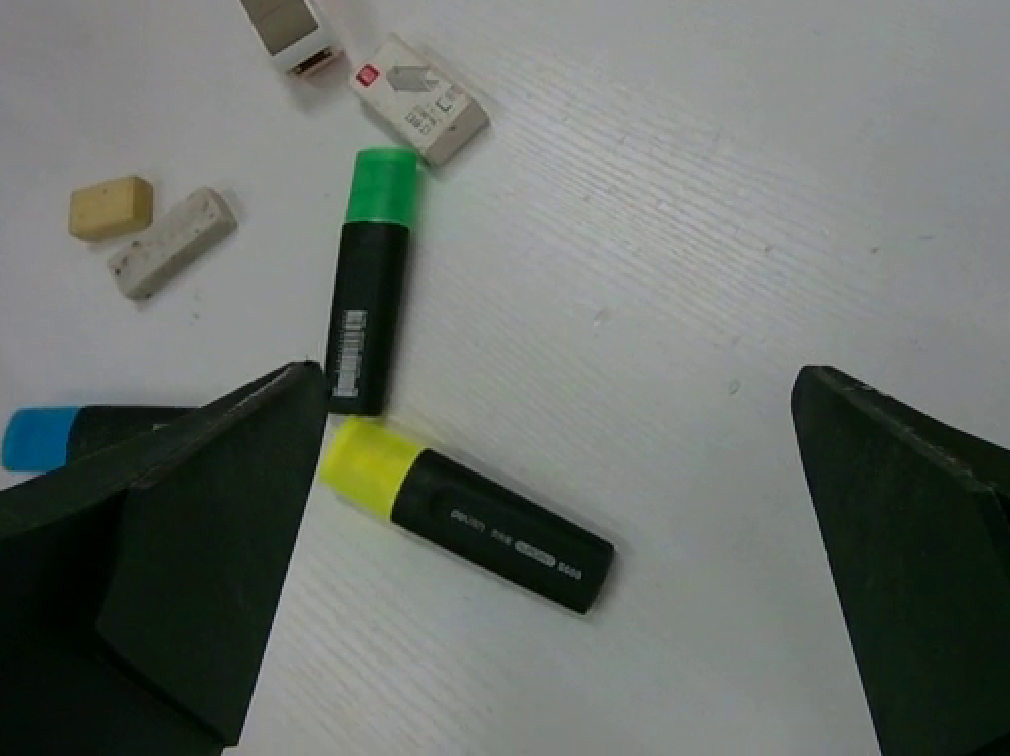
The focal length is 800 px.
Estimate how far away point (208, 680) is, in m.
0.102
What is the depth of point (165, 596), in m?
0.092
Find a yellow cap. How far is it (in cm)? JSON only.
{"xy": [367, 463], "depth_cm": 27.2}
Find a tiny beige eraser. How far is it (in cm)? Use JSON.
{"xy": [115, 208], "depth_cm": 33.9}
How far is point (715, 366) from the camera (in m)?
0.271
